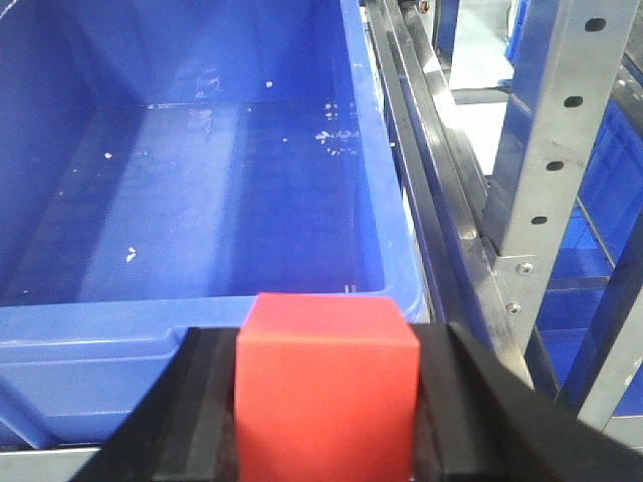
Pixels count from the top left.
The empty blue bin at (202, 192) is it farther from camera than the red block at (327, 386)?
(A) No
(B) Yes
B
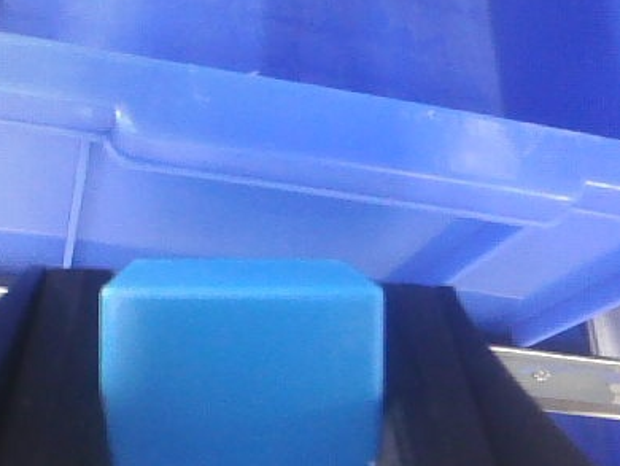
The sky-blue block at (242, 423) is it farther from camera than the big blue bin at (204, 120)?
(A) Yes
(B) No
B
